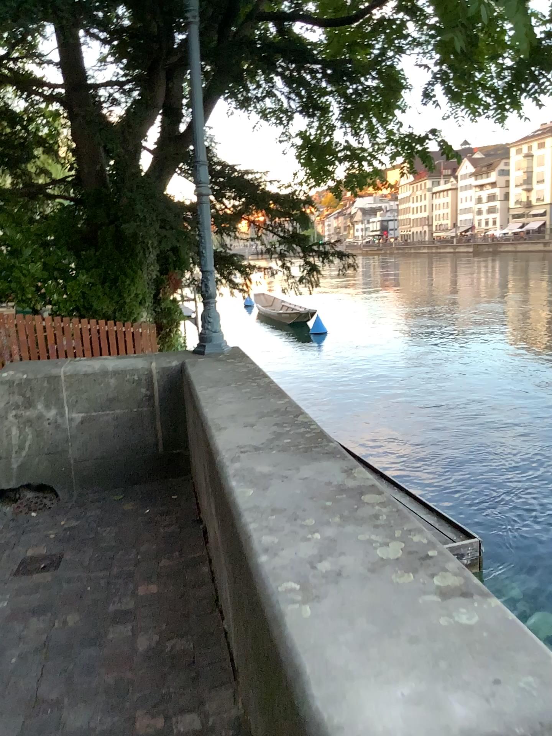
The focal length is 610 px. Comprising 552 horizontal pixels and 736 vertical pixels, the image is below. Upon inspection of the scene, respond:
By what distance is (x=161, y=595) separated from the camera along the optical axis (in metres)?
2.59

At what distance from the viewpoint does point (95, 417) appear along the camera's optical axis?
3867 mm

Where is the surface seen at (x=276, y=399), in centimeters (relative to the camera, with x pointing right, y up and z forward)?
(1, -18, 281)

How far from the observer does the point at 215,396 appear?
114 inches

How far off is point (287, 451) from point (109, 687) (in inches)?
38.6

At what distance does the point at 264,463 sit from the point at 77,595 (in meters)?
1.24

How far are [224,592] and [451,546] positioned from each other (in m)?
0.72

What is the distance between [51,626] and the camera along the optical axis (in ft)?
7.87

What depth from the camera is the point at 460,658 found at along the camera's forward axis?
101 centimetres

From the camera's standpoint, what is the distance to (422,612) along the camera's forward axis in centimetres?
113

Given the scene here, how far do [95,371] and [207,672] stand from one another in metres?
2.21

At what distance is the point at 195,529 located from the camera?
10.4 ft

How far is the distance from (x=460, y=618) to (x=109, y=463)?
3.16 metres

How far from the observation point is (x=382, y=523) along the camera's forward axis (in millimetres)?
1502

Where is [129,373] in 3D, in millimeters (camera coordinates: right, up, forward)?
(-925, -88, 3893)

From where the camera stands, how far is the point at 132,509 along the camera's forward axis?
3.58 m

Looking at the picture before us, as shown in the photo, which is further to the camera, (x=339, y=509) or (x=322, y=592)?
(x=339, y=509)

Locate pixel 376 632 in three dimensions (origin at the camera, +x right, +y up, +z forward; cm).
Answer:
(18, -48, 108)

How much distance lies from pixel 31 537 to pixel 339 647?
2.68 m
